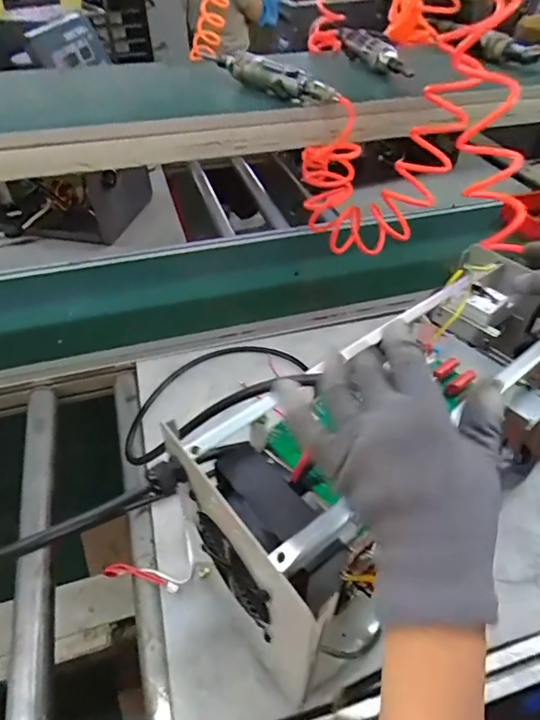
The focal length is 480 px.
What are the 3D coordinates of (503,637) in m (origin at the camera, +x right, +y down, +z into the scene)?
(0.277, 0.330, 0.566)

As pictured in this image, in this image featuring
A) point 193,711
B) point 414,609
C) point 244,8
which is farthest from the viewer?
point 244,8

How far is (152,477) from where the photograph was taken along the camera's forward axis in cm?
40.2

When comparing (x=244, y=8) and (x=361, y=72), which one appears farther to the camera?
(x=244, y=8)

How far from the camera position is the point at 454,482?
24.5 centimetres

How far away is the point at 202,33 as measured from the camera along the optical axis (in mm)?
1166

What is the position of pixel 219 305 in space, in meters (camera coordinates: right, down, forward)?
(-0.113, -0.124, 1.075)

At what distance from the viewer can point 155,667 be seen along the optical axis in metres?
0.559

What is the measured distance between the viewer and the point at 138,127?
725 millimetres

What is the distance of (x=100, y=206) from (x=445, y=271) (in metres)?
0.822

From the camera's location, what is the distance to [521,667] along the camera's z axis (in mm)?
544

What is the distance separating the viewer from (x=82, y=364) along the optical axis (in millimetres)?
905

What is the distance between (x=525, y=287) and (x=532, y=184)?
1.297m

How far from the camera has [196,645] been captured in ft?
1.823

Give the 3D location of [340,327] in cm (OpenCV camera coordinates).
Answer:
(14.2, -6.5, 96.0)

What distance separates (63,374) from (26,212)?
1.976 ft

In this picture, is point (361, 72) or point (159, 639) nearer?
point (159, 639)

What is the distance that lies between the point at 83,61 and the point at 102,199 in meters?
0.282

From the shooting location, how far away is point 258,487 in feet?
1.360

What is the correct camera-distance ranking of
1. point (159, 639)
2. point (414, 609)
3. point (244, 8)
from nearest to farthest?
point (414, 609) → point (159, 639) → point (244, 8)

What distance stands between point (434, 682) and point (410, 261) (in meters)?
1.024

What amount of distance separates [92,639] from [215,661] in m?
0.334
